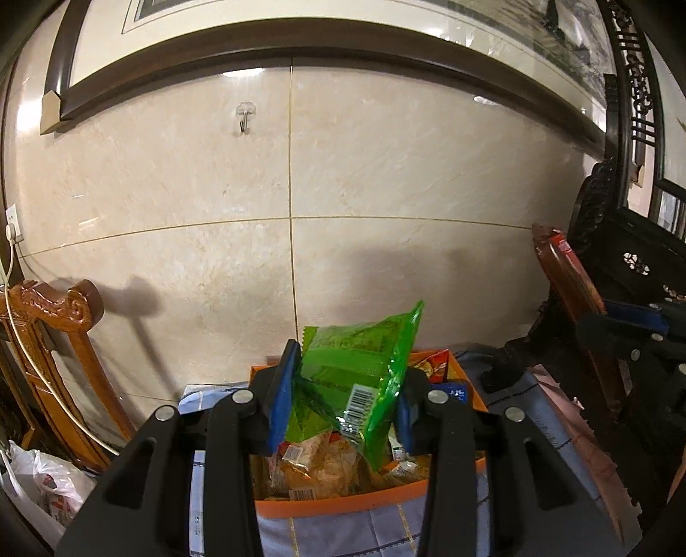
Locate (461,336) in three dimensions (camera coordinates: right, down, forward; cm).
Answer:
(24.7, 10.9, 48.7)

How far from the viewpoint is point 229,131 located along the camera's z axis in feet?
0.86

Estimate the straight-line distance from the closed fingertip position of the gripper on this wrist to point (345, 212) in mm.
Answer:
242

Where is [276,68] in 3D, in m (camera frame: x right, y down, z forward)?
(-0.074, -0.255, 0.232)

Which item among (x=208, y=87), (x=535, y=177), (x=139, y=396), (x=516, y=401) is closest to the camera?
(x=208, y=87)

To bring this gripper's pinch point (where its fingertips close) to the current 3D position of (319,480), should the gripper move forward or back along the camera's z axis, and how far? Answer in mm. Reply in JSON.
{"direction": "forward", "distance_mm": 123}

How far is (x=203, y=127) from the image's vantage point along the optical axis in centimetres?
25.4

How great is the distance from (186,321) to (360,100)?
41.9 cm

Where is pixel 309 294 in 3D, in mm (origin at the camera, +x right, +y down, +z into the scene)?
(-44, 18, 390)

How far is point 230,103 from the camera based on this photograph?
0.804 feet

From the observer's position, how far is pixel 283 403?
0.08 m

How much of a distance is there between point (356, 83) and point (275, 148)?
130 millimetres

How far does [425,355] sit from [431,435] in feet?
1.24

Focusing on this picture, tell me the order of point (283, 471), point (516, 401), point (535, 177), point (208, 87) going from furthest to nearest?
point (516, 401)
point (535, 177)
point (283, 471)
point (208, 87)

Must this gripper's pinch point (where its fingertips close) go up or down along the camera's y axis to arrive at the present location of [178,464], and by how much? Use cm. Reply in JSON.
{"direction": "down", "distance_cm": 1.7}

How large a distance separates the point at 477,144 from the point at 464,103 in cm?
6.3

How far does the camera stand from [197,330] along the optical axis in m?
0.40

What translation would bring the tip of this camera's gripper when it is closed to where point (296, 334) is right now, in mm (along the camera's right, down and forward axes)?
(-70, 51, 293)

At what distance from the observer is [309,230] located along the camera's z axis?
34.3 cm

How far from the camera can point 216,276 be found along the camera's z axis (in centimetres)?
35.5

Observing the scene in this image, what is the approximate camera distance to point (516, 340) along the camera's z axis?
0.43 meters

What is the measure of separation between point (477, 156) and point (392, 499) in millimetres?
471

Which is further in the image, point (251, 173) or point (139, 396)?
point (139, 396)

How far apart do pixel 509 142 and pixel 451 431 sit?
1.407 feet

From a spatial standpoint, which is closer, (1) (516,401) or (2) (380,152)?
(2) (380,152)

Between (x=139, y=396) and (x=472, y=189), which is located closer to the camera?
(x=472, y=189)

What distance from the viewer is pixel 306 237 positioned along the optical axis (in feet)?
1.14
